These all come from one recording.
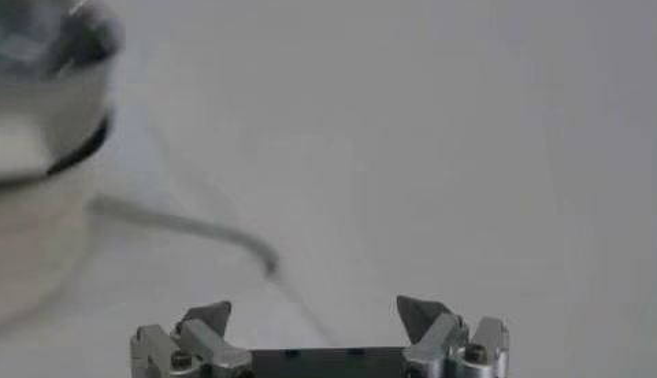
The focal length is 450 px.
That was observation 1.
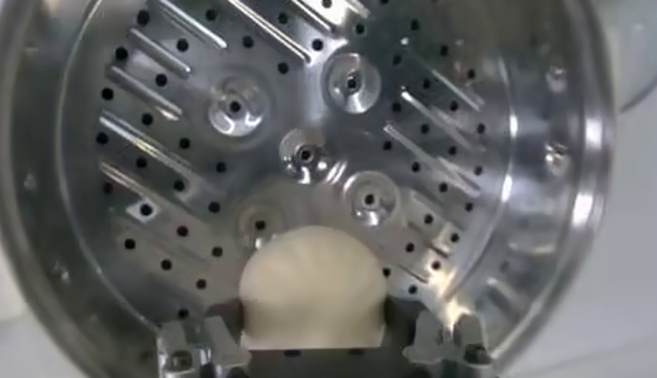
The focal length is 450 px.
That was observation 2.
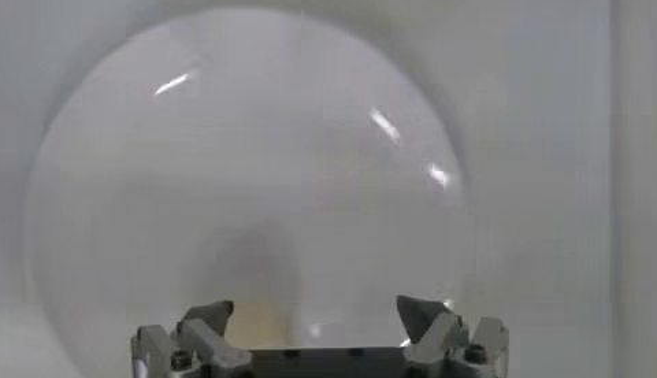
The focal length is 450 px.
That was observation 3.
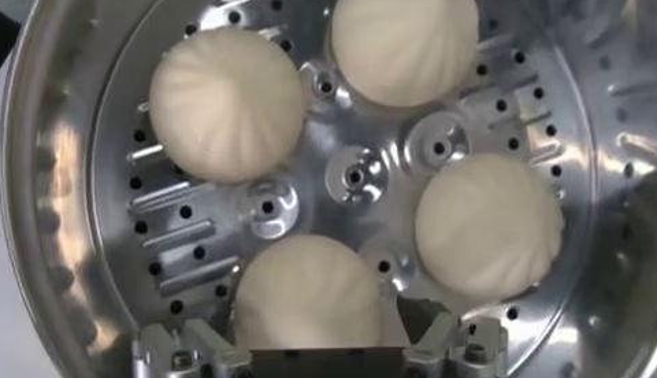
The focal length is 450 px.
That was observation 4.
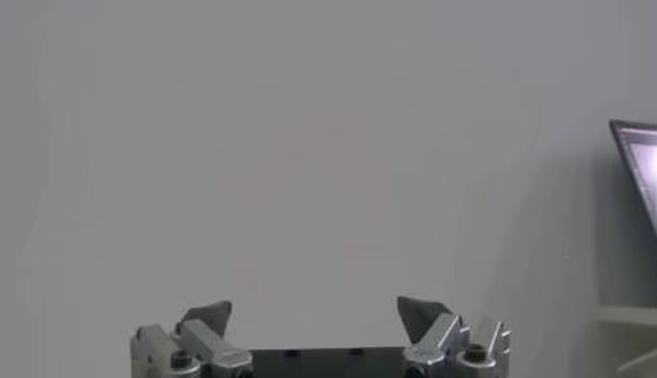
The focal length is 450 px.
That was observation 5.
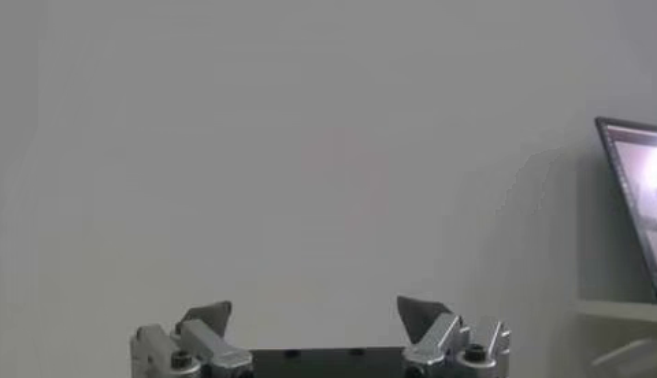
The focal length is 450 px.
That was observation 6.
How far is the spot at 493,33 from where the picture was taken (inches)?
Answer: 28.2
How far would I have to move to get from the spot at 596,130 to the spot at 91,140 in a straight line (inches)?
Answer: 29.5
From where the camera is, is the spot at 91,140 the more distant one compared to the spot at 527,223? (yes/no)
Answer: No
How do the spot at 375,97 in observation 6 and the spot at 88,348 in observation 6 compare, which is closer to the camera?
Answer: spot at 88,348 in observation 6
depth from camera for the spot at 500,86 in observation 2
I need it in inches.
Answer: 11.7
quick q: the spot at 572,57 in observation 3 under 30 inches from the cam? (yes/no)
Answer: Yes
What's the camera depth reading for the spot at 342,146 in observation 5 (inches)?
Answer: 24.1
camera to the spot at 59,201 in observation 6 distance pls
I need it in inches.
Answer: 19.7
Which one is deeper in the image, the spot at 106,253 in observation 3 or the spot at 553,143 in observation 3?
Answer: spot at 553,143 in observation 3
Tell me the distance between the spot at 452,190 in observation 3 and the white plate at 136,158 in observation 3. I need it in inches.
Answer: 9.7
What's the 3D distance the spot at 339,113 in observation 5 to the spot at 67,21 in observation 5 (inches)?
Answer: 14.0
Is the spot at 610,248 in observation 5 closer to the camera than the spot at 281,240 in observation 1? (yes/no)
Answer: No
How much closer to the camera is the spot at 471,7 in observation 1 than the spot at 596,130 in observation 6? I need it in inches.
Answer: 13.7
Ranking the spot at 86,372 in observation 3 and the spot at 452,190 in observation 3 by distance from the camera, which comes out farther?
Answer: spot at 452,190 in observation 3
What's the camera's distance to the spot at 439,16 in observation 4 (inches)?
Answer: 8.3
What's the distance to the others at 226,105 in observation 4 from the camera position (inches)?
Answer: 7.7
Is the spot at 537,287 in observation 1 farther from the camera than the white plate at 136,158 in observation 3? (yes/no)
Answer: Yes
